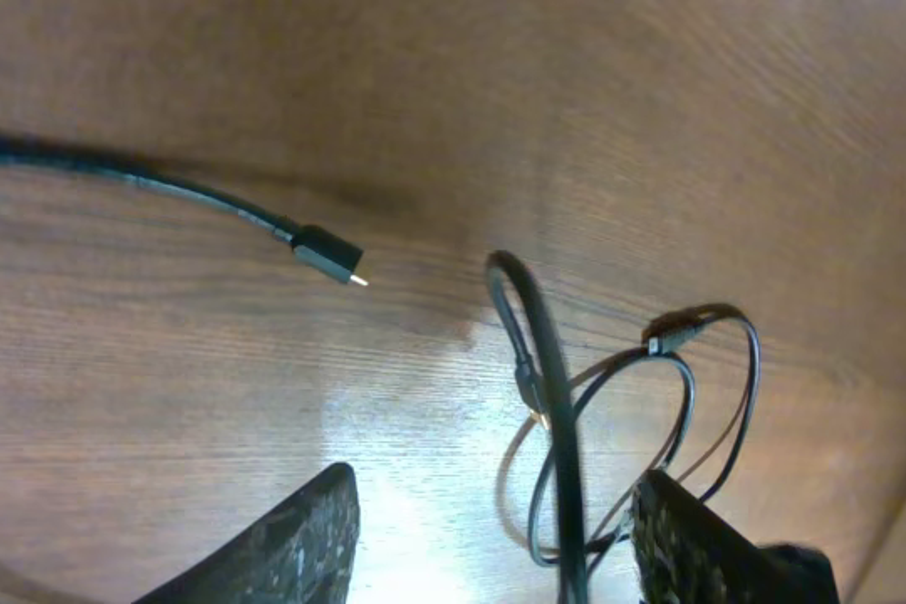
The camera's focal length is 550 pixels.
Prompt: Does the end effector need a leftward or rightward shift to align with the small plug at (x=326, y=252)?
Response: left

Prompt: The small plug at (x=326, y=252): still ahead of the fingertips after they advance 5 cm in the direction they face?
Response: yes

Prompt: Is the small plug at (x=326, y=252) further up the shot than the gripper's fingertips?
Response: yes

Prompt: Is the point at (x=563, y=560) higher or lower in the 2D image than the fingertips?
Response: lower

